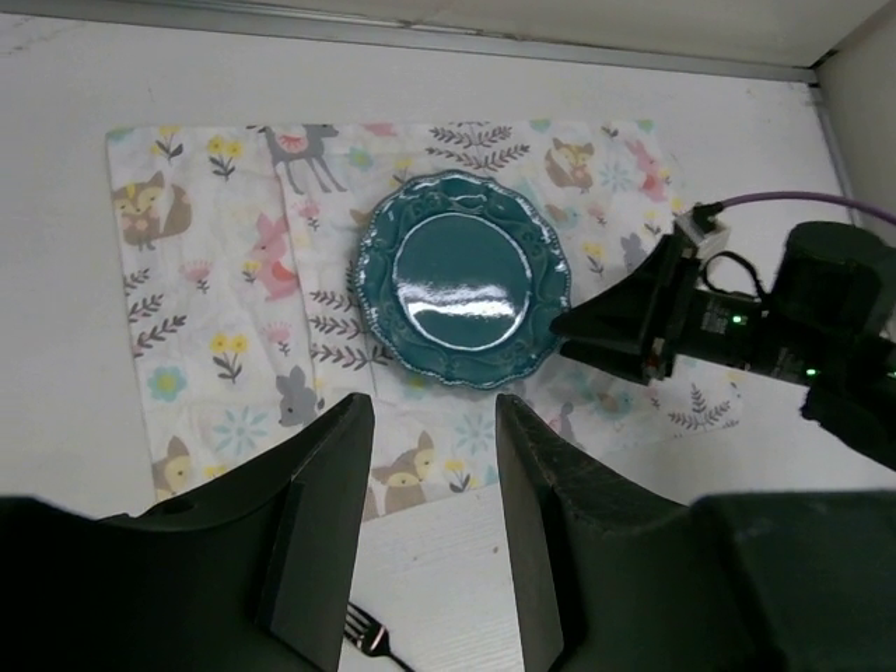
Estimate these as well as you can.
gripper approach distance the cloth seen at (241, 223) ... 0.284 meters
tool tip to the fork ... 0.340 meters
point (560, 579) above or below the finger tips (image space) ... below
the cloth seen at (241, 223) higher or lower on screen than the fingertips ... higher
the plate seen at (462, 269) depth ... 0.505 meters
